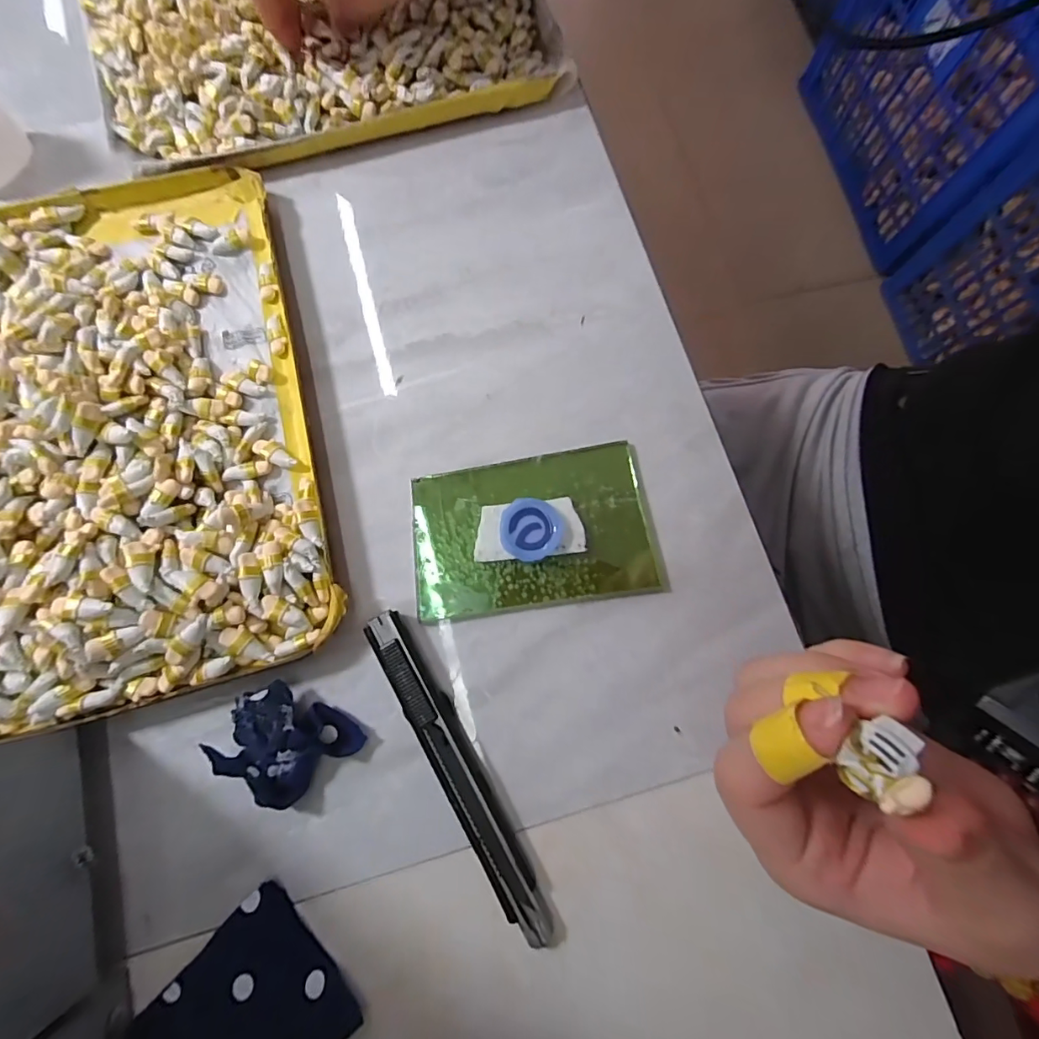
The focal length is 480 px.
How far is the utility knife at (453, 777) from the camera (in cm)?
19.1
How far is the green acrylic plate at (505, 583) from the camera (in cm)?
21.2
